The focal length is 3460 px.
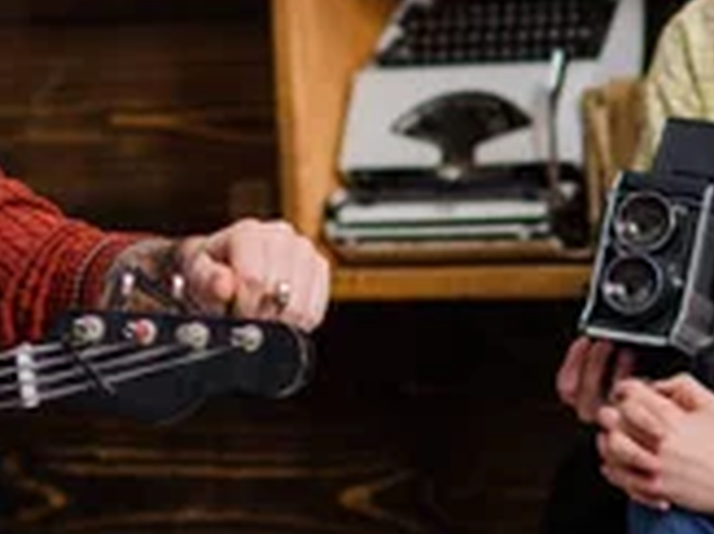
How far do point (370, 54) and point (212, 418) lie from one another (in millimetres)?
598

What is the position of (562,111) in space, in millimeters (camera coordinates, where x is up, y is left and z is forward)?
(187, -246, 4158)

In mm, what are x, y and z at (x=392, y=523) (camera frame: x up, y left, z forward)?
(-337, -46, 4567)

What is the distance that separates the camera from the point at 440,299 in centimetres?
450

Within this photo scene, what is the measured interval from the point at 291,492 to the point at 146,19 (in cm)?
67

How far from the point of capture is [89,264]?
98.5 inches

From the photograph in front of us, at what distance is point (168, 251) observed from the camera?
96.5 inches

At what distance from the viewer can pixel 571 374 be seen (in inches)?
124

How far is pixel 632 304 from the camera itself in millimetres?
3076

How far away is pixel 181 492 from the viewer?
185 inches

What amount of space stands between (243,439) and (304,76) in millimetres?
642

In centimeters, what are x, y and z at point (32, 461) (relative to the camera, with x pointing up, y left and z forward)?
(-27, 45, 477)

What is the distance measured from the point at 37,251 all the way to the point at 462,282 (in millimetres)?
1619

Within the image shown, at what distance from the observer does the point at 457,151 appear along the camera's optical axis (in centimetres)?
417

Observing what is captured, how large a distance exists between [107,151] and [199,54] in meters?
0.19

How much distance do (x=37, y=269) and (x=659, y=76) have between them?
118 cm

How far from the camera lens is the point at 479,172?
13.6ft

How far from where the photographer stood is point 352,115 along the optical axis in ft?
13.9
